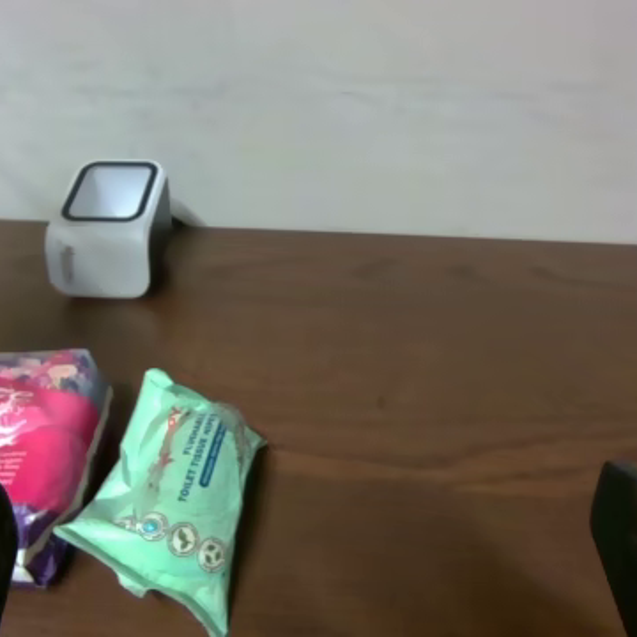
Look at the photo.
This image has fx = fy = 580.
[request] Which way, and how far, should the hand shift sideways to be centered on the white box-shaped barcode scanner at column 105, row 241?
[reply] My estimate is 151 mm left.
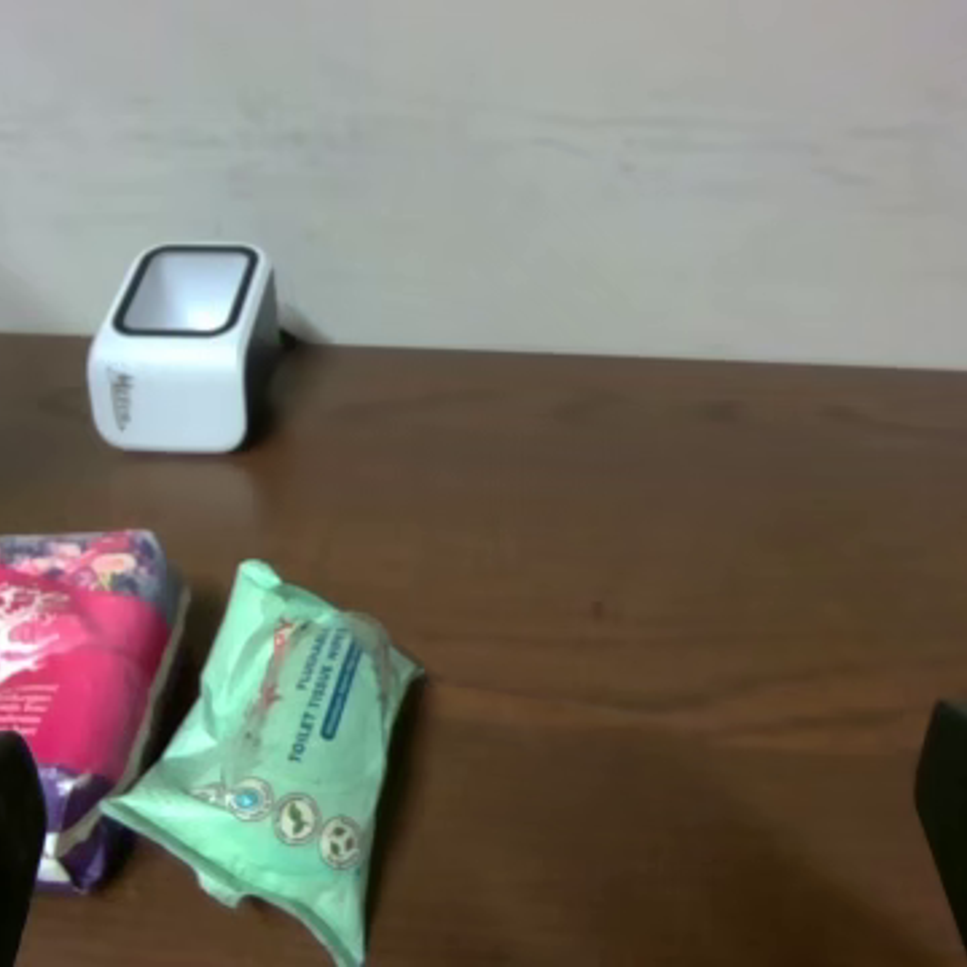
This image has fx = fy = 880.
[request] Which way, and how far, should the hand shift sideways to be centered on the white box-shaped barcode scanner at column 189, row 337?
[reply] My estimate is 147 mm left.
